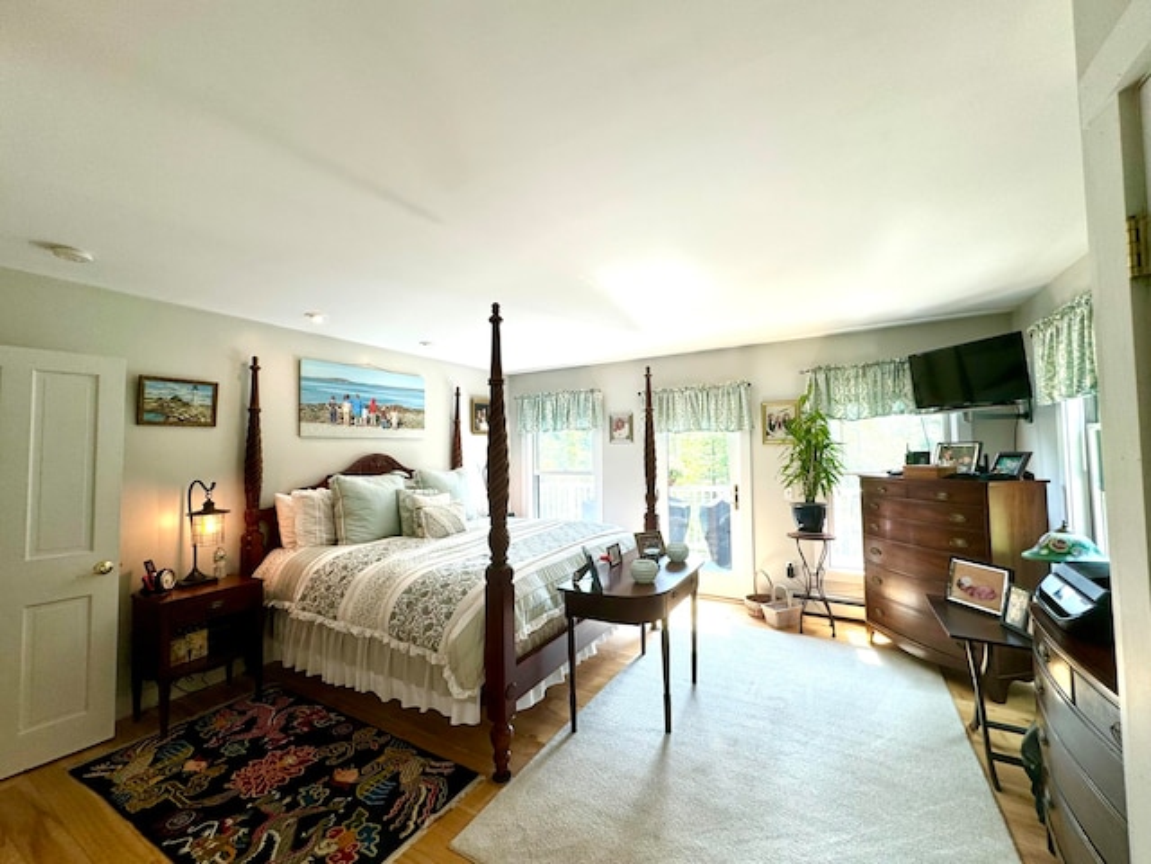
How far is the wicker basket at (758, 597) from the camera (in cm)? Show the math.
Opposite edges: (770, 576), (749, 615)
Real size ~ 37.4 cm
Size in the image = sqrt((770 - 749)**2 + (615 - 576)**2) = 44 px
Focal length ~ 470 px
Depth = focal length * real size / size in the image = 470 * 37.4 / 44 = 399.5 cm
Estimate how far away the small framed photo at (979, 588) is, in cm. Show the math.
Opposite edges: (948, 581), (1008, 595)
Real size ~ 31.4 cm
Size in the image = sqrt((1008 - 948)**2 + (595 - 581)**2) = 62 px
Depth = focal length * real size / size in the image = 470 * 31.4 / 62 = 238.0 cm
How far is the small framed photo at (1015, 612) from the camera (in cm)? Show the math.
Opposite edges: (1022, 588), (1015, 631)
Real size ~ 19.1 cm
Size in the image = sqrt((1022 - 1015)**2 + (631 - 588)**2) = 44 px
Depth = focal length * real size / size in the image = 470 * 19.1 / 44 = 204.0 cm
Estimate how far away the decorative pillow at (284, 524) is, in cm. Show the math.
Opposite edges: (282, 493), (290, 548)
Real size ~ 38.6 cm
Size in the image = sqrt((290 - 282)**2 + (548 - 493)**2) = 56 px
Depth = focal length * real size / size in the image = 470 * 38.6 / 56 = 324.0 cm
